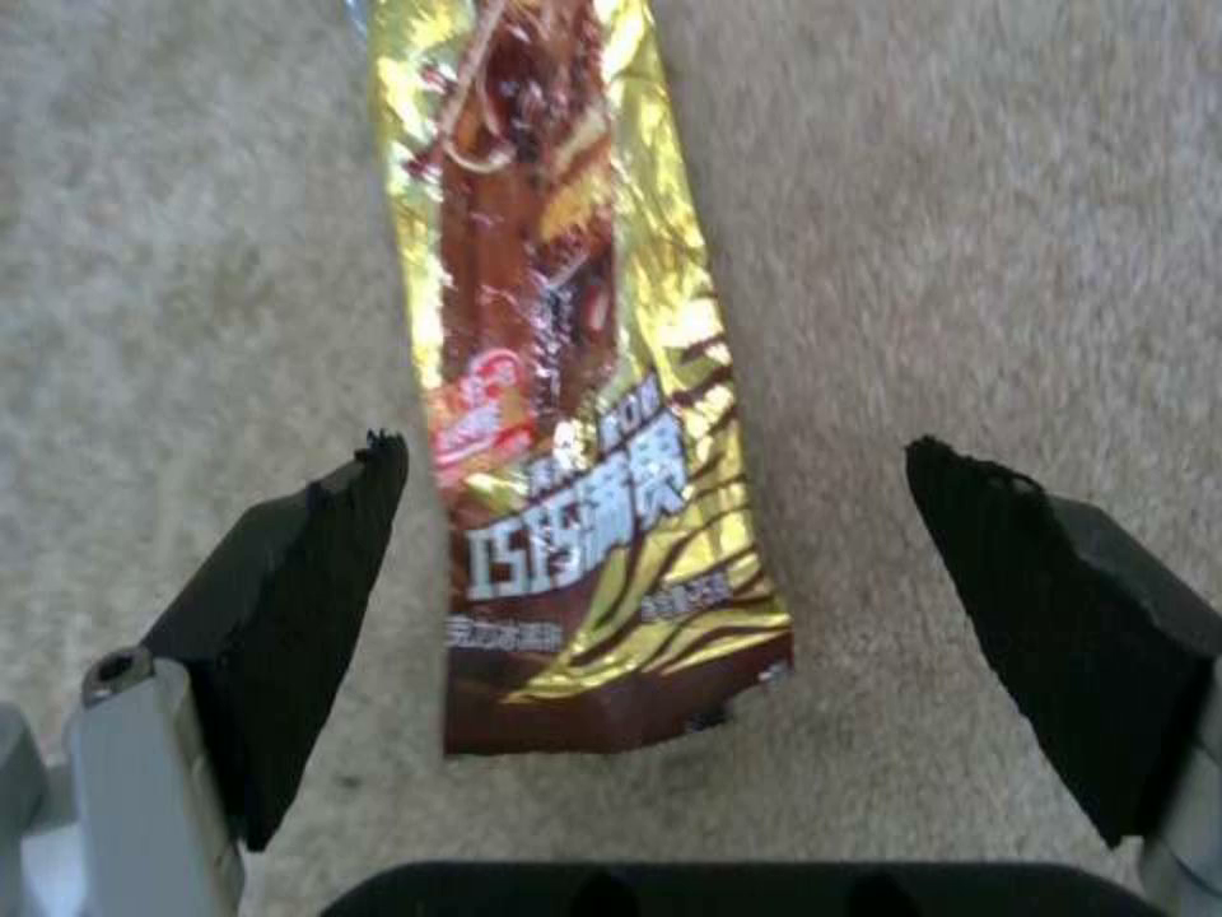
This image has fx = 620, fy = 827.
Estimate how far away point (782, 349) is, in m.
0.154
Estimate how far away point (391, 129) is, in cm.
15.7
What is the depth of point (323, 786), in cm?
16.0
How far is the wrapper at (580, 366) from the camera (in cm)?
14.7
